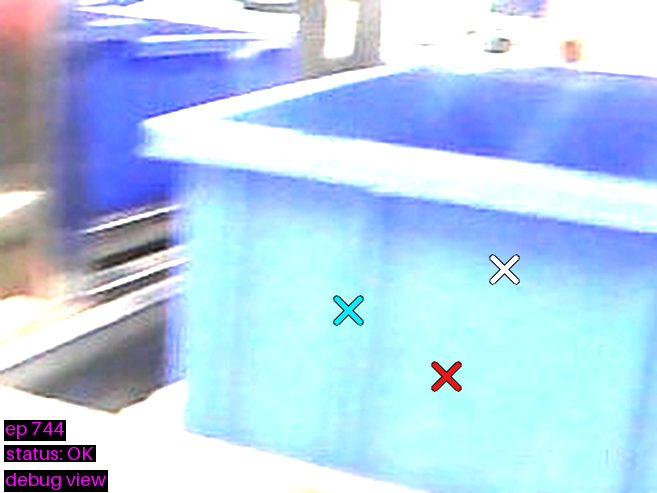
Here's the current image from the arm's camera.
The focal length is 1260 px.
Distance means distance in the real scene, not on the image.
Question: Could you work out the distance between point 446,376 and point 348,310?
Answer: They're about 5.2 centimeters apart.

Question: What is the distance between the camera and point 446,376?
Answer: It's roughly 55.4 centimeters from the lens.

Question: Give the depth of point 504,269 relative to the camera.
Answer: About 53.0 centimeters.

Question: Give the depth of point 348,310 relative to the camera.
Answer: I'd say 56.4 centimeters.

